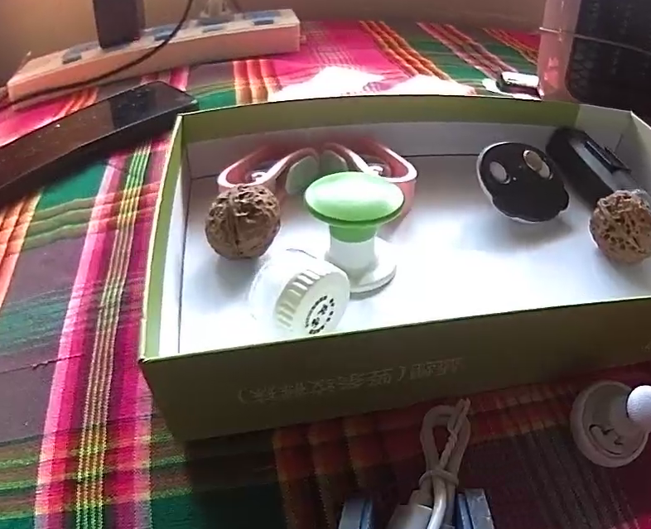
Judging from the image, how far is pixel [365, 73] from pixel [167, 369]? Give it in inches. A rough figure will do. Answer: 12
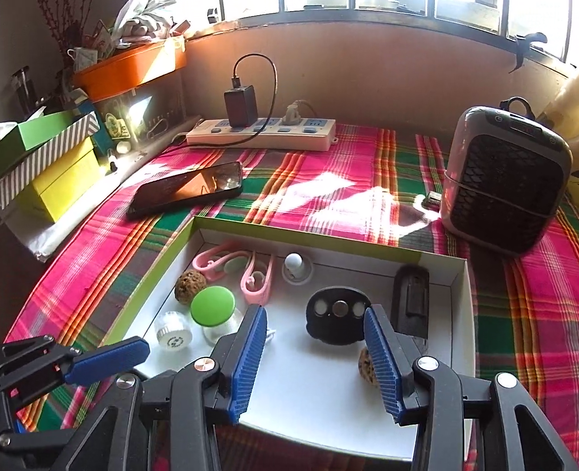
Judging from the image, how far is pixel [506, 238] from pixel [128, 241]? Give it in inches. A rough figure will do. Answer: 16
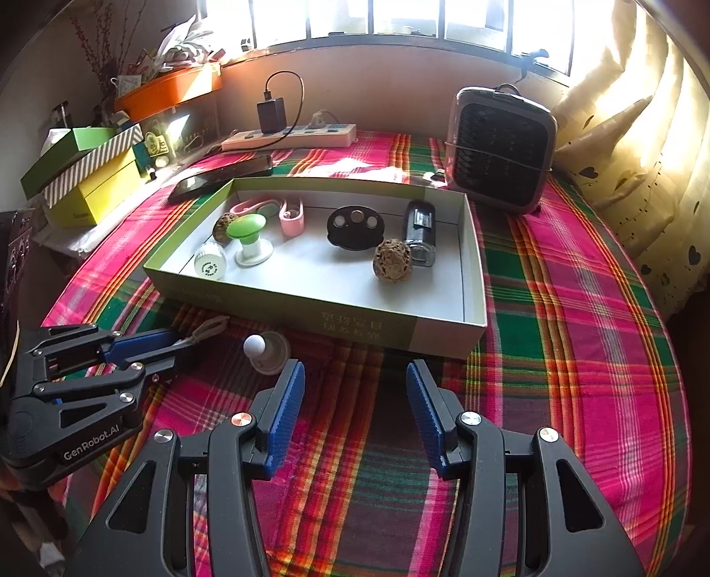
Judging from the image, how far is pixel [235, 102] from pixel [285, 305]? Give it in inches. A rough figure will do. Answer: 26
